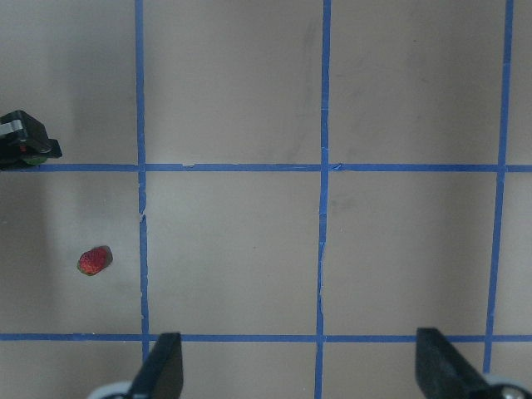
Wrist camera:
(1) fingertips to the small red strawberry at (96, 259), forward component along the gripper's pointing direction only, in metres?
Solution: 0.339 m
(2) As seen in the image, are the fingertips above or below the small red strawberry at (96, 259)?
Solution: below
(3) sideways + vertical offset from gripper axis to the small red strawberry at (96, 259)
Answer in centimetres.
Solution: 23.9 cm to the left / 5.5 cm down
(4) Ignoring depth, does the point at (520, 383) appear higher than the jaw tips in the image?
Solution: no
